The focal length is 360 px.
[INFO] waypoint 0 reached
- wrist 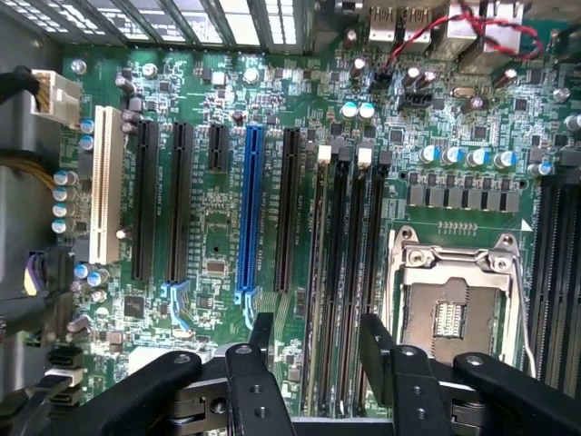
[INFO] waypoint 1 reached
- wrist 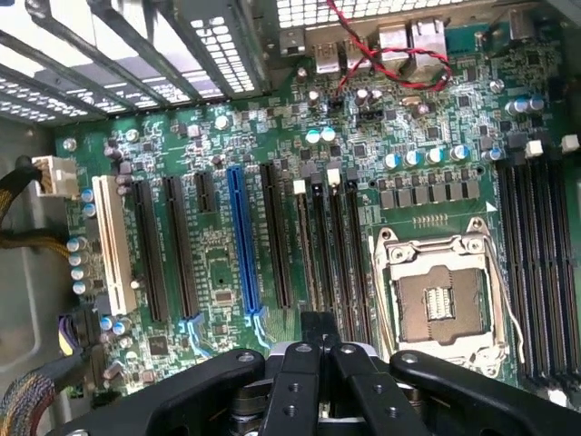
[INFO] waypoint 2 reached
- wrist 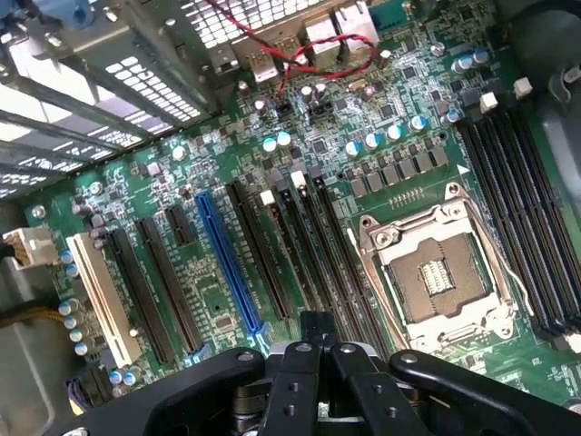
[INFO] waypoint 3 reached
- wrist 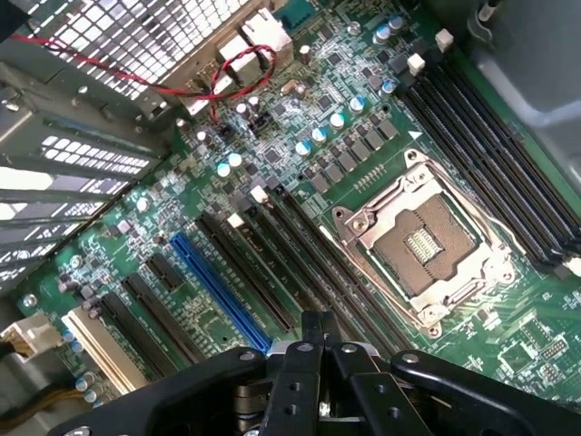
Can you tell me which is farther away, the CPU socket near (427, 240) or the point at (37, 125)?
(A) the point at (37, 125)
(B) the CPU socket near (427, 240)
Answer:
(B)
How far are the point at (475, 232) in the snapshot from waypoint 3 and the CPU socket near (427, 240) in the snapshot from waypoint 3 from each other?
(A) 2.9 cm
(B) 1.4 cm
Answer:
(A)
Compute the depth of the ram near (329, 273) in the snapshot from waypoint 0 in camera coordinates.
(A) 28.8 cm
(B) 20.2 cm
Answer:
(B)
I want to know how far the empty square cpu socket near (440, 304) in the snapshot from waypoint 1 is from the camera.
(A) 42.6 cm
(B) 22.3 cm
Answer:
(B)
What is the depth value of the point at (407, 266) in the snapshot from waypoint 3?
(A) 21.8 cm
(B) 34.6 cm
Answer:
(A)
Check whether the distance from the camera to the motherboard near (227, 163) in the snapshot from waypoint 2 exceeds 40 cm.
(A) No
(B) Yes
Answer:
(A)
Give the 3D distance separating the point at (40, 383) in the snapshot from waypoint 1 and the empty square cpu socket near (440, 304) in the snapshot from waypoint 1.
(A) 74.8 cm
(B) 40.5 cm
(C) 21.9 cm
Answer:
(C)
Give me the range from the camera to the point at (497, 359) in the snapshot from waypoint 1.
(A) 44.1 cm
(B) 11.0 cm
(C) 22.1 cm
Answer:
(C)
